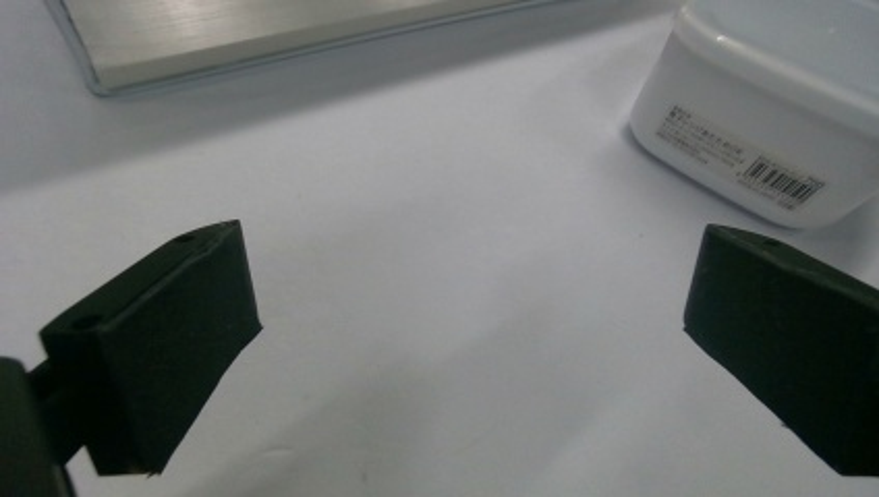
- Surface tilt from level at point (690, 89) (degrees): 85
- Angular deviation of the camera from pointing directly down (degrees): 38
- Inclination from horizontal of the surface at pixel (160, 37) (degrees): 2
